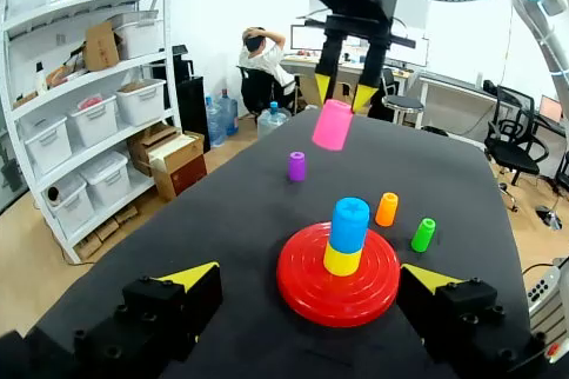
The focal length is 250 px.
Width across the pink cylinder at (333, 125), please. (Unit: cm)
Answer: 3.8 cm
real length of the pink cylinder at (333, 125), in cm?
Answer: 5.8 cm
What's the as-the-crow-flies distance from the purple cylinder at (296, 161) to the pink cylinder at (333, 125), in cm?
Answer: 23.7 cm
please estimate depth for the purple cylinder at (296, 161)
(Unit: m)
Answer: 0.512 m
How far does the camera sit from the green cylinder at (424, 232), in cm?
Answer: 35.1 cm
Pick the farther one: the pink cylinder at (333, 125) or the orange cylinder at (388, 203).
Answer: the orange cylinder
